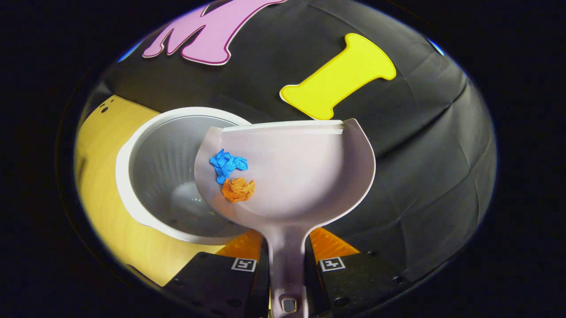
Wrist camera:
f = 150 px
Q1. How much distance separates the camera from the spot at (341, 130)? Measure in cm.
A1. About 17.9 centimeters.

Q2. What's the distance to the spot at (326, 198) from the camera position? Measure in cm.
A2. Estimated at 15.3 centimeters.

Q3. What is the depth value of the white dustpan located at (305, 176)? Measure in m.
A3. The depth is 0.168 meters.

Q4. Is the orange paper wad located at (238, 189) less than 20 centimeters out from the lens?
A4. Yes.

